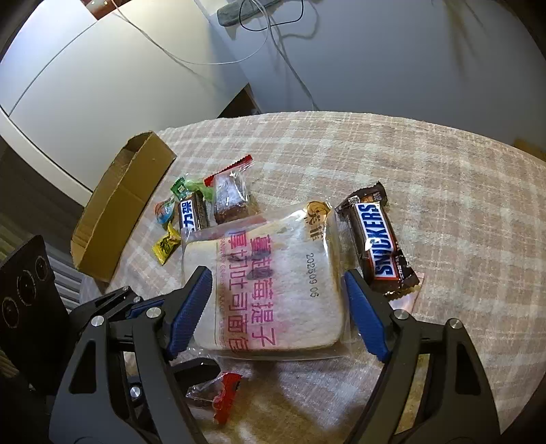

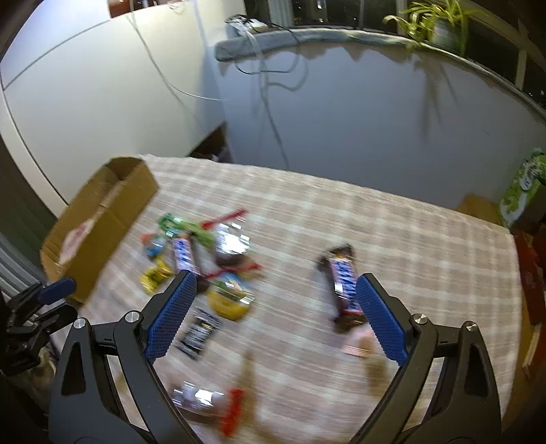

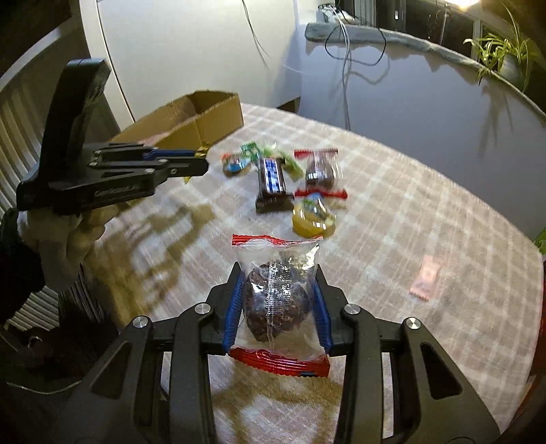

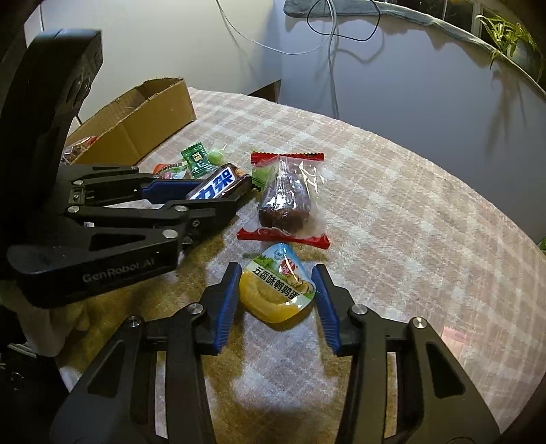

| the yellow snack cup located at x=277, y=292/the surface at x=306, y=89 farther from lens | the surface at x=306, y=89 |
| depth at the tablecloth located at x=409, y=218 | 14.2 cm |
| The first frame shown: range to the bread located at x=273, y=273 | 11.1 cm |
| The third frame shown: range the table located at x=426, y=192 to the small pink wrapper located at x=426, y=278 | 12.6 cm |
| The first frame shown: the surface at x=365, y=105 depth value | 55.0 cm |
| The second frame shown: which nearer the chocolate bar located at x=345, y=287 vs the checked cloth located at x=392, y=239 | the chocolate bar |
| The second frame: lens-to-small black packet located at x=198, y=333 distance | 17.6 cm |
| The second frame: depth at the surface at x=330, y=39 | 39.4 cm |
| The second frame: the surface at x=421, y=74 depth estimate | 35.2 cm |
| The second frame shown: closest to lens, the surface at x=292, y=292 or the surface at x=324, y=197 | the surface at x=292, y=292 |
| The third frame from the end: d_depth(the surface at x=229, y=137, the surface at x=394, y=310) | 75.9 cm |
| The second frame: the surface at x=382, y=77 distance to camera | 41.8 cm |
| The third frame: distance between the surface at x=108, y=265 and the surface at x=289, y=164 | 27.6 cm |
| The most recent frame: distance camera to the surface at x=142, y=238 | 7.6 cm |
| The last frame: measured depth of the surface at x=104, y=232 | 6.4 cm |
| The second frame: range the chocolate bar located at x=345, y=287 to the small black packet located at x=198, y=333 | 15.0 cm |
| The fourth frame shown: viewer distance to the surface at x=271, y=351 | 10.2 cm |
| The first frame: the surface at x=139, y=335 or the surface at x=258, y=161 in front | the surface at x=139, y=335 |
